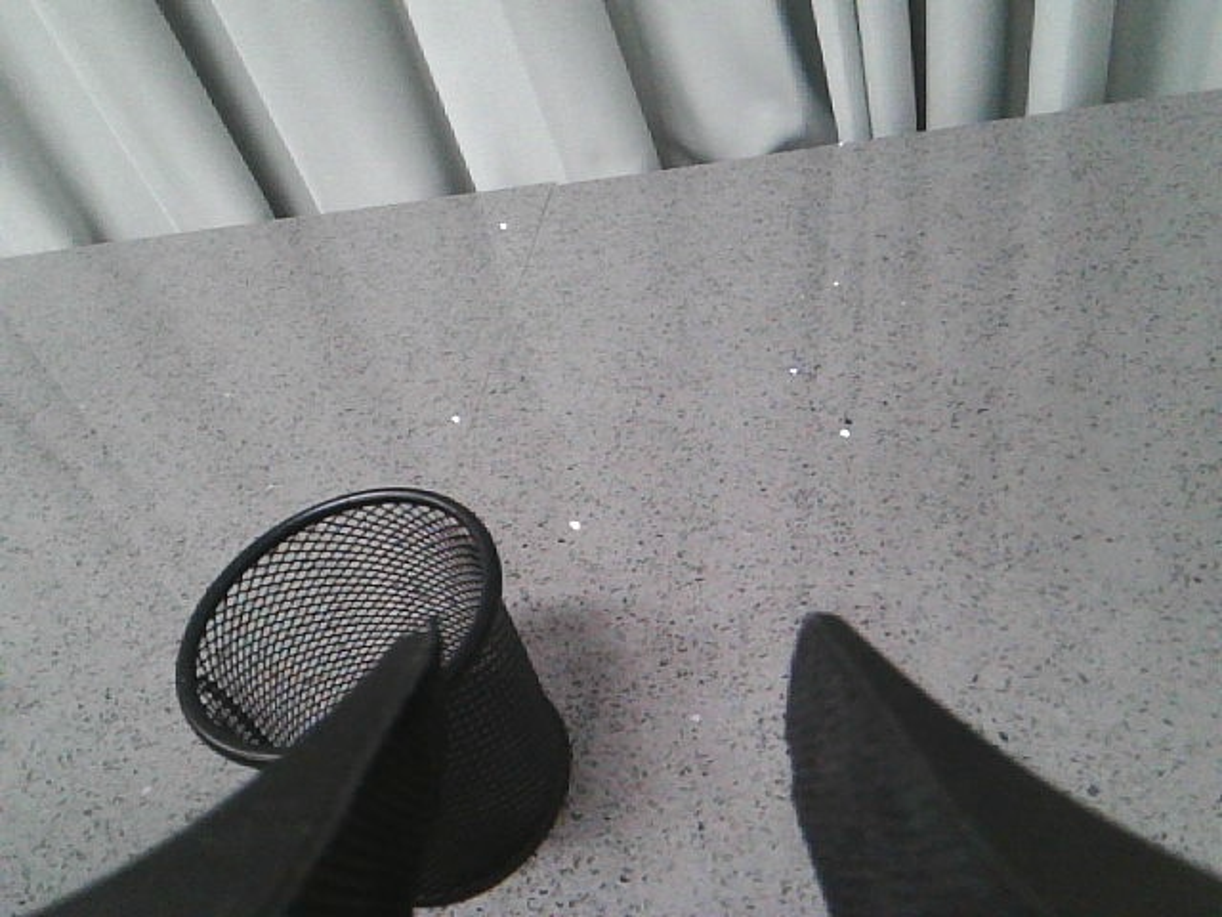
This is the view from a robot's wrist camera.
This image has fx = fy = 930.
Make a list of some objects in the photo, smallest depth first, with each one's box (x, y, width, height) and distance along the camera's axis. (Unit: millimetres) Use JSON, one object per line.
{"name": "black mesh pen holder", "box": [178, 489, 391, 417], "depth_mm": 297}
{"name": "white curtain", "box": [0, 0, 1222, 254], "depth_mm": 625}

